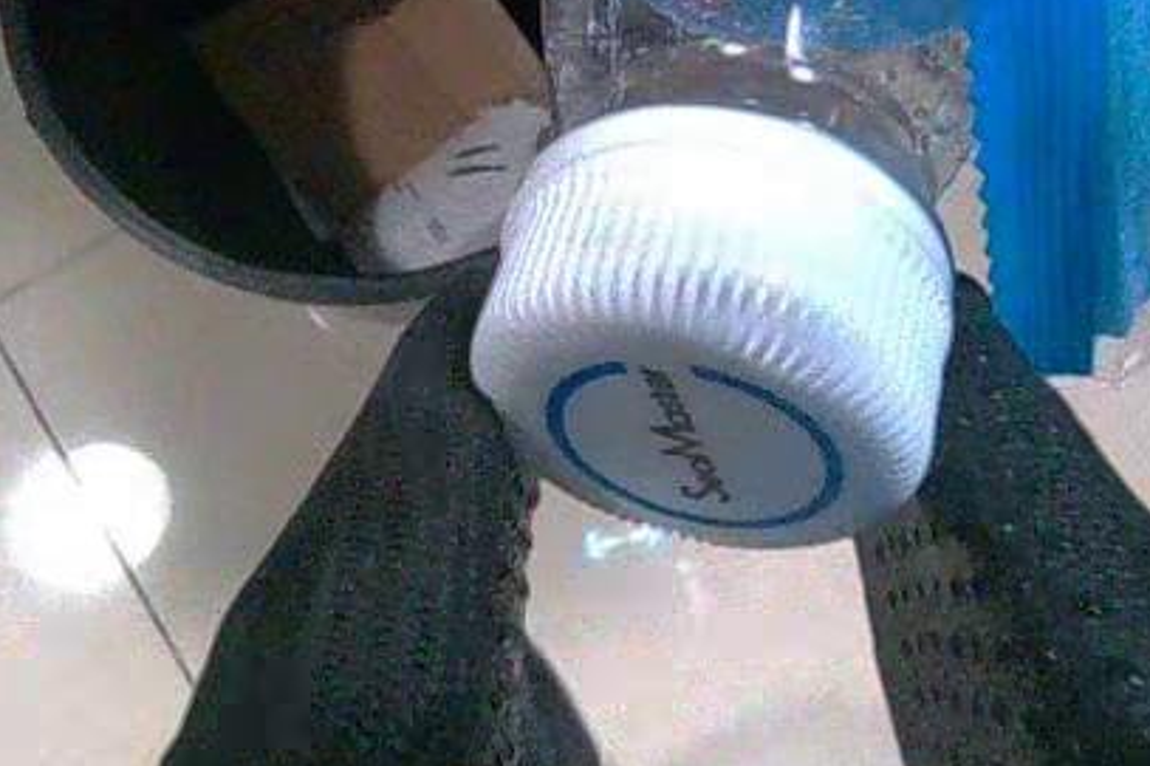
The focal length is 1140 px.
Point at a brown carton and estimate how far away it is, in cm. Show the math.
Pixel: (374, 80)
Endpoints: (282, 181), (512, 21)
Span in pixels = √((512 − 282)² + (181 − 21)²) = 280 px
Real span ≈ 15.1 cm
Depth = focal length × real span / span in pixels = 1140 × 15.1 / 280 = 61.5 cm
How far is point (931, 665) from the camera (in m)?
0.072
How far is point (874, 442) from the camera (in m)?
0.067
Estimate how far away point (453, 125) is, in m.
0.616
